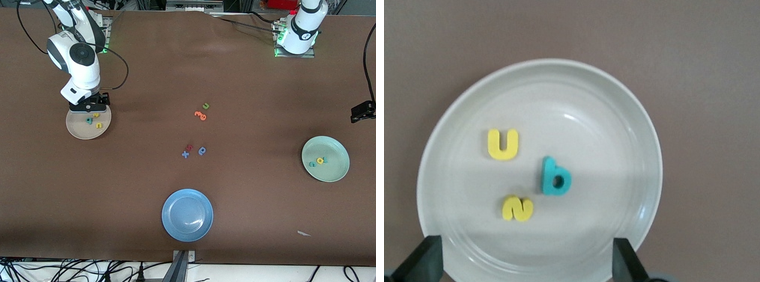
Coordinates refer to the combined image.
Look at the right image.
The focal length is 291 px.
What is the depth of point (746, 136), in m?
0.30
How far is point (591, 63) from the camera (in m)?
0.25
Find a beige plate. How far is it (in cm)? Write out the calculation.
Pixel: (607, 108)
Endpoints: (451, 277), (627, 88)
Span in pixels = sqrt((627 - 451)**2 + (277 - 88)**2) = 258 px
Real span ~ 19.6 cm
Distance = focal length * real span / span in pixels = 291 * 19.6 / 258 = 22.1 cm
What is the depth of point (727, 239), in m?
0.32
